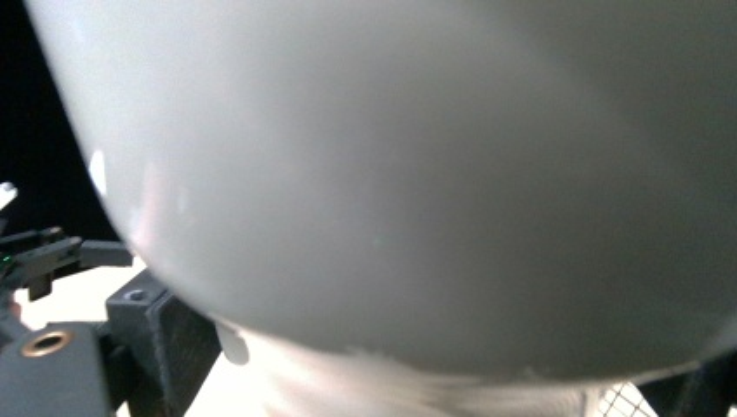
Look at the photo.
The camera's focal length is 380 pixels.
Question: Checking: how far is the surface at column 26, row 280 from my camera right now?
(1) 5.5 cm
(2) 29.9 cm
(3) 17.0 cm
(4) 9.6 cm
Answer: 2

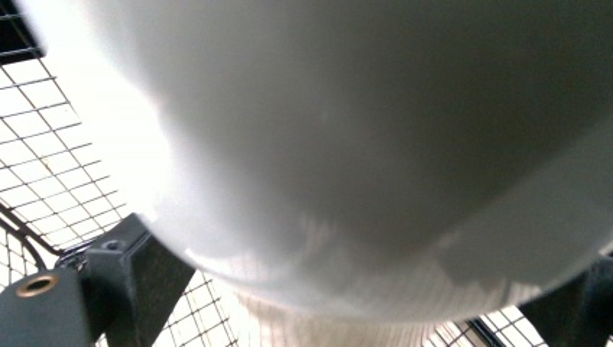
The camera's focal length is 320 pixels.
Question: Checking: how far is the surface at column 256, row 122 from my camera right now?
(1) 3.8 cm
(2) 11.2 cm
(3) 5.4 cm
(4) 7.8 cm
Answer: 3

